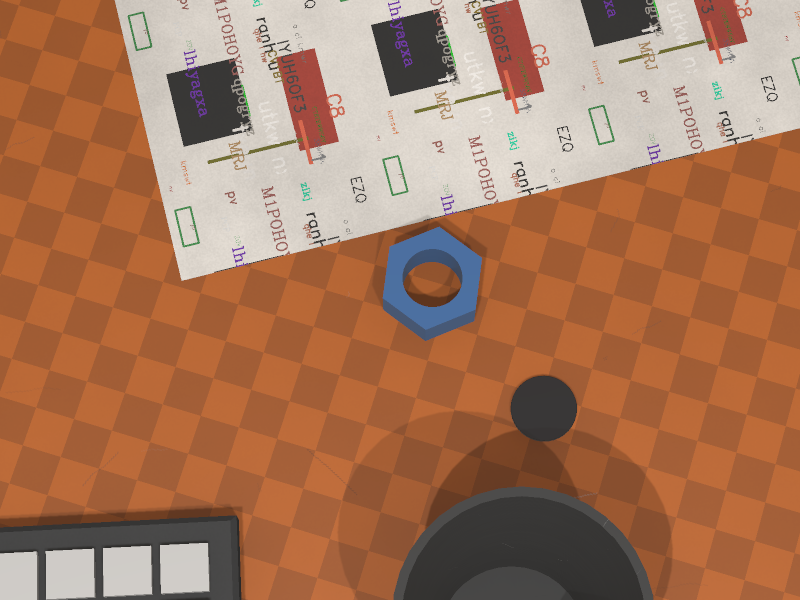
Measure the straight-line distance from the nut at 422,253 to the spot at pixel 489,117. (in cm) -> approximately 6.1 cm
The coin at 543,408 — depth in cm? -> approximately 74.8 cm
Camera distance of the nut at 422,253 in cm? -> approximately 75.0 cm
Range to the spot at pixel 499,18 in cm? -> approximately 78.5 cm
What's the depth to the spot at pixel 546,370 in cm? -> approximately 75.3 cm
How far is the coin at 543,408 away from the spot at pixel 220,517 in cm? -> approximately 11.7 cm
Tell me if the spot at pixel 786,50 is beyond 40 cm from the camera. Reply YES or NO. -> YES
depth from camera for the spot at pixel 489,117
(in cm) -> approximately 77.6 cm
